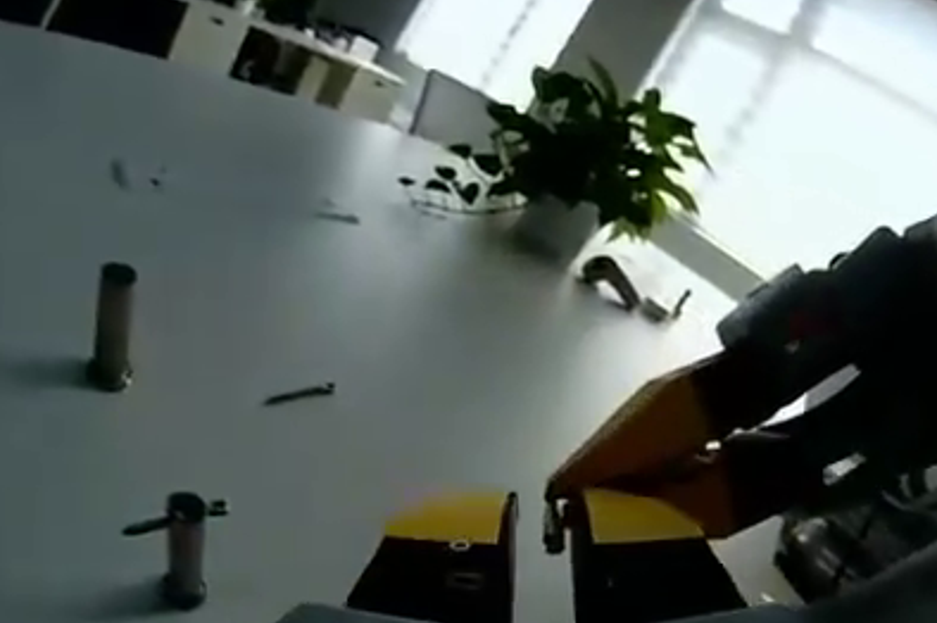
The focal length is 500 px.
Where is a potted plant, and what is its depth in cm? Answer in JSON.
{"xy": [590, 162], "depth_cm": 84.0}
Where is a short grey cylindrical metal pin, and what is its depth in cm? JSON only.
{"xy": [110, 372], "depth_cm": 18.1}
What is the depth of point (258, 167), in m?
0.55
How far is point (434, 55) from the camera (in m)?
3.81
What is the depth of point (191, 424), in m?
0.20
